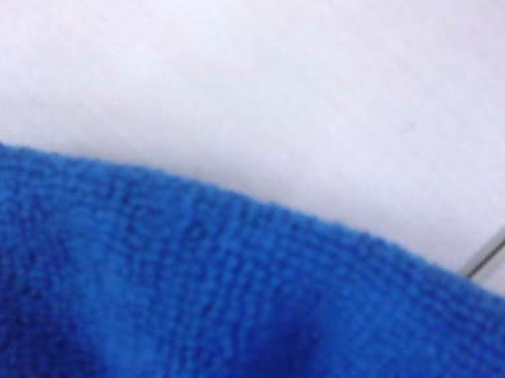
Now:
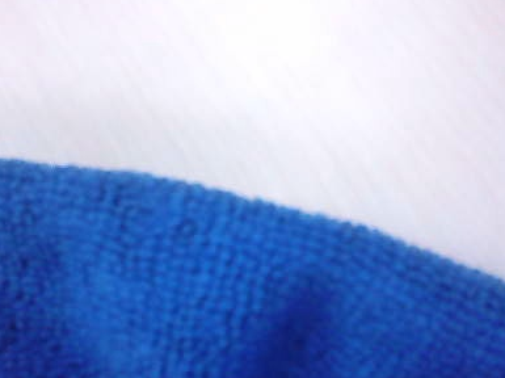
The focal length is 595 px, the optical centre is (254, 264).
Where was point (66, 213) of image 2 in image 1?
moved
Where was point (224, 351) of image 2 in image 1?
moved
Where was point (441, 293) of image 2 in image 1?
moved
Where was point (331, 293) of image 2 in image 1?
moved
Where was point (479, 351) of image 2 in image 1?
moved
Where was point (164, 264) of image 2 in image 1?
moved
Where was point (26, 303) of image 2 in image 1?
moved
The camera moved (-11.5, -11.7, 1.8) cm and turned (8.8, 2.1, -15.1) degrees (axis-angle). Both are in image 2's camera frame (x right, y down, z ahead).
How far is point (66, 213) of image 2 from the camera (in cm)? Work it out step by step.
Match in image 1: it moved, so can't triangulate
Depth by eye: about 9.1 cm
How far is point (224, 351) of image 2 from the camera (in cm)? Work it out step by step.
Match in image 1: it moved, so can't triangulate
Depth by eye: about 8.4 cm
